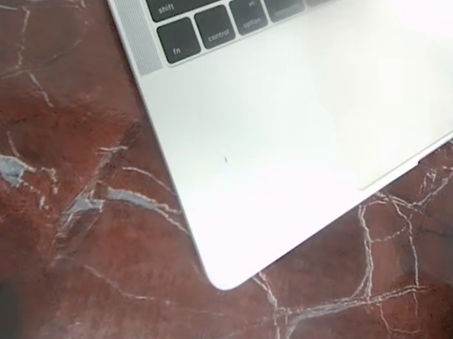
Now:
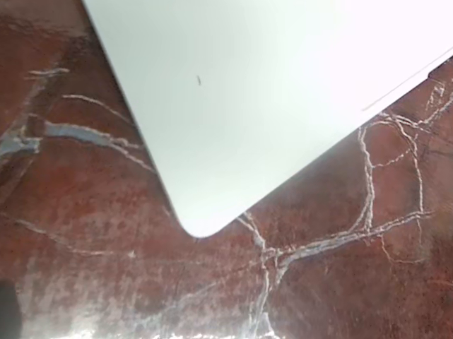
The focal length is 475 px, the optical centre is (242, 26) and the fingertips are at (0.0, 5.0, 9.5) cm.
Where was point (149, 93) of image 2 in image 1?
[188, 168]
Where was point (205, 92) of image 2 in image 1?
[231, 170]
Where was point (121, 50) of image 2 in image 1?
[167, 133]
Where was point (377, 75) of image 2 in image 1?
[373, 160]
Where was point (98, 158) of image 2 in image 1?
[145, 219]
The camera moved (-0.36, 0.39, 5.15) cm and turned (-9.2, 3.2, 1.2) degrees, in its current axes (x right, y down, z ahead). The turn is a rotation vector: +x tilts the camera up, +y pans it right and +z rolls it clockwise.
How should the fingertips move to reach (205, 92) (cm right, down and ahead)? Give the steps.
In image 1: (231, 170)
Lens distortion: small
Without the rotation = (231, 170) rotated by (9.2, -3.2, -1.2) degrees = (207, 91)
Shift in x = 207 − 205 = 2 px, too small to triangulate
Estimated depth ≈ 16.7 cm
Right of the camera = (x − centre x) × depth ÷ focal length = (205 − 242) × 16.7 ÷ 475 = -1.3 cm
Down from the camera = (y − centre y) × depth ÷ focal length = (92 − 26) × 16.7 ÷ 475 = 2.3 cm
From the fingertips = (right, down, depth) − fingertips = (-1.3, 2.3, 16.7) − (0.0, 5.0, 9.5) = (-1.3, -2.7, 7.2) cm
If I closed now, would that point be between the fingertips? no
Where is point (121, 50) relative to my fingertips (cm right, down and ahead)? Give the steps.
In image 1: (167, 133)
Lens distortion: small
Without the rotation = (167, 133) rotated by (9.2, -3.2, -1.2) degrees = (143, 57)
Shift in x = 143 − 121 = 22 px
Pixels from centre = 143 − 242 = -99 px
Depth = (focal length × move right − pixels from centre × move ahead) ÷ shift = (475 × (-0.36) − (-99) × 5.15) ÷ 22 = (-171 − (-509.85)) ÷ 22 = 338.85 ÷ 22 = 15.4 cm
Right of the camera = (x − centre x) × depth ÷ focal length = (121 − 242) × 15.4 ÷ 475 = -3.9 cm
Down from the camera = (y − centre y) × depth ÷ focal length = (50 − 26) × 15.4 ÷ 475 = 0.8 cm
From the fingertips = (right, down, depth) − fingertips = (-3.9, 0.8, 15.4) − (0.0, 5.0, 9.5) = (-3.9, -4.2, 5.9) cm
If I closed now, would that point be between the fingertips? no
